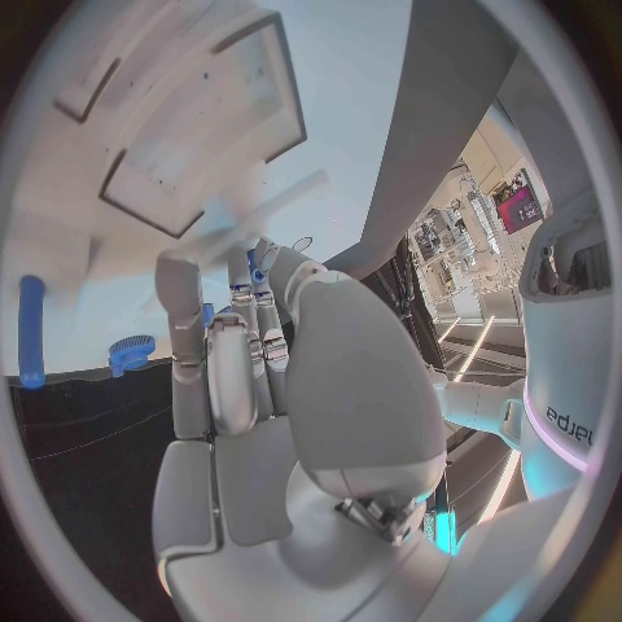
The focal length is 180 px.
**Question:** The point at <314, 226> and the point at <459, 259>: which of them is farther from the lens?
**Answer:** the point at <459, 259>

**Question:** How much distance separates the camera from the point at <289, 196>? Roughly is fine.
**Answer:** 10 cm

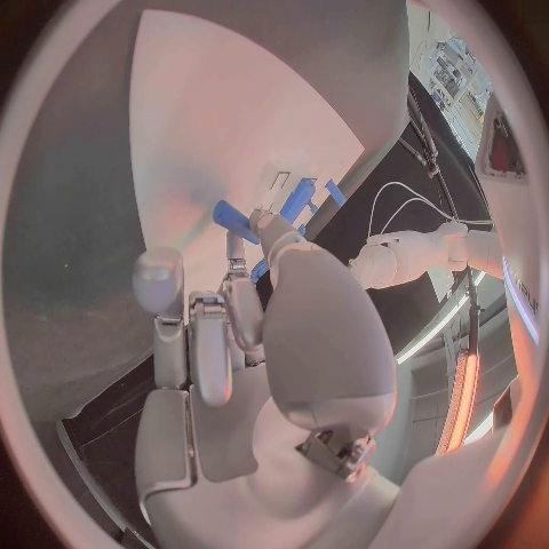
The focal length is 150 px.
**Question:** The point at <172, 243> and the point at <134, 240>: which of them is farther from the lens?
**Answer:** the point at <172, 243>

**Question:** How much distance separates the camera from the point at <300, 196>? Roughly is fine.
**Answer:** 16 cm

